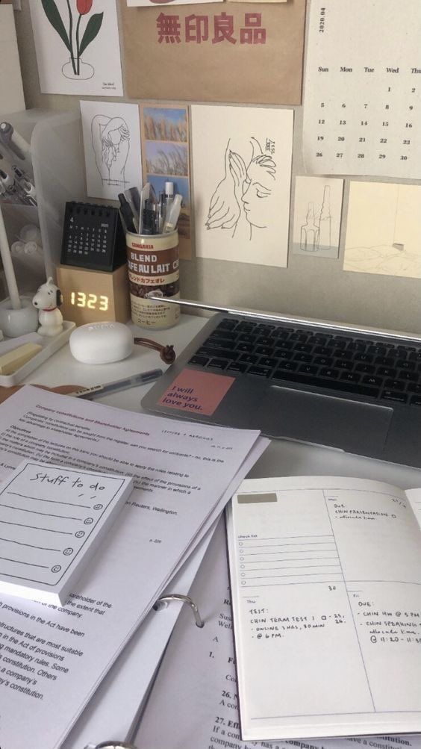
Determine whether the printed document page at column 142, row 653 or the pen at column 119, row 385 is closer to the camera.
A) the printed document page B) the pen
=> A) the printed document page
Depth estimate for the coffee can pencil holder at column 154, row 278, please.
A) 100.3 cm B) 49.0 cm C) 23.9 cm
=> A) 100.3 cm
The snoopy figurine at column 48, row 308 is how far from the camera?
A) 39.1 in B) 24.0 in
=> A) 39.1 in
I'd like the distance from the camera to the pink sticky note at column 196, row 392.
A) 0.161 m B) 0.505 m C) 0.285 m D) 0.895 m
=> D) 0.895 m
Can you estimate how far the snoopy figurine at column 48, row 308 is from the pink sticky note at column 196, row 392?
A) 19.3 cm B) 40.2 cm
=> A) 19.3 cm
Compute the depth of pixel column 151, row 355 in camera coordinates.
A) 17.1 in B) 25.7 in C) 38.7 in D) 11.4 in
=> C) 38.7 in
